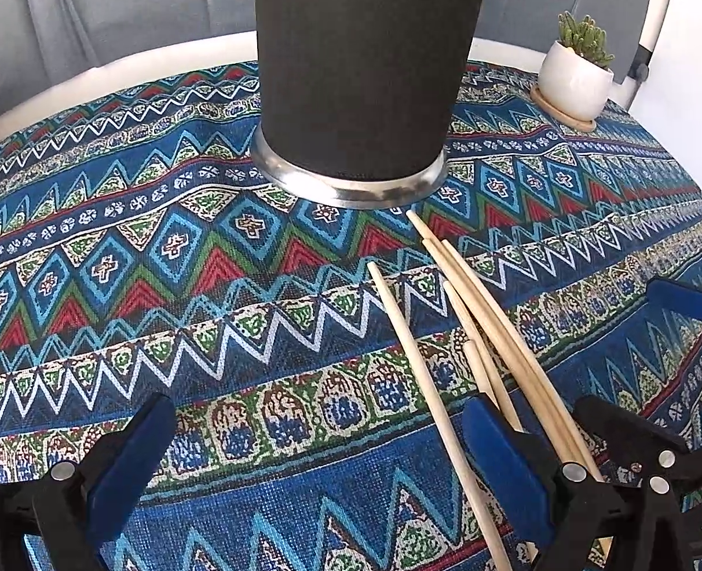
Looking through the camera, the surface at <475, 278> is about 6.0 in away.
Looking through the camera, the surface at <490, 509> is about 4.0 in away.
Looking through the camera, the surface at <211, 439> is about 4.2 in away.
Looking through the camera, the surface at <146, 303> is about 5.2 in away.
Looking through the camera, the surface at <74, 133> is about 7.9 in away.
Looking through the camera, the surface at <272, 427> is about 4.4 in away.
